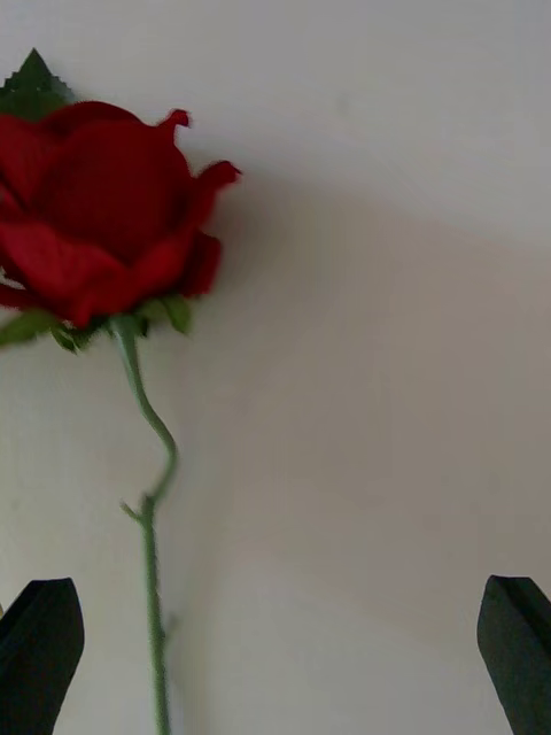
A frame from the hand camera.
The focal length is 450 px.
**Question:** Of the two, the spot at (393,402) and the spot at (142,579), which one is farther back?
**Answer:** the spot at (142,579)

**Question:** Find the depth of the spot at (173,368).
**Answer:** ~0.18 m

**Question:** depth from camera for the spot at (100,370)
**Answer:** ~0.19 m

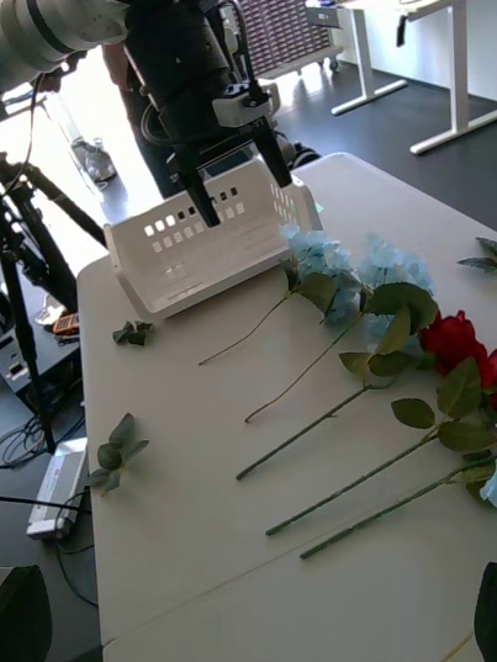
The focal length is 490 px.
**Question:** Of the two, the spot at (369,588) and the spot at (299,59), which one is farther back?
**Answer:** the spot at (299,59)

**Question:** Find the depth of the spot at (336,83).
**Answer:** ~4.06 m

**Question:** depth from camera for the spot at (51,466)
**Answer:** ~1.66 m

